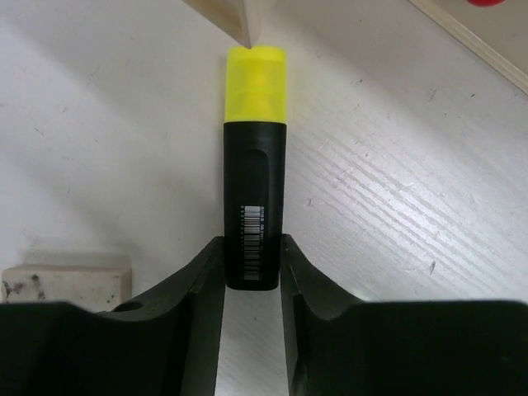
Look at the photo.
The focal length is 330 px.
After turning the printed photo 180 degrees, which side of the highlighter seen at x=256, y=82 is the white eraser seen at x=97, y=289 on, right or left?

right

Sweeping upward from the bottom border of the picture, would the highlighter seen at x=256, y=82 be reached before the white eraser seen at x=97, y=289?

no

To push the highlighter seen at x=256, y=82 toward the white eraser seen at x=97, y=289, should I put my hand on the left or right side of the highlighter seen at x=256, y=82, as seen from the camera?

right

